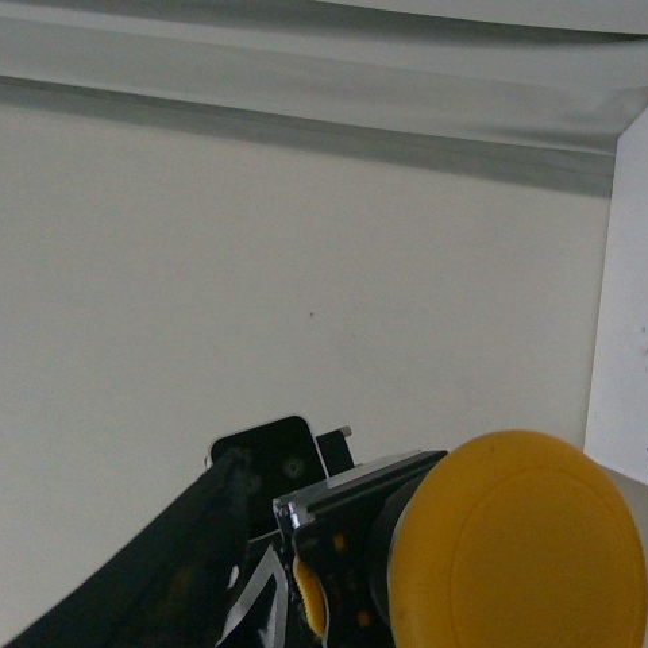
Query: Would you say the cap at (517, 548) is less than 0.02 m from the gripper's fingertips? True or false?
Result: False.
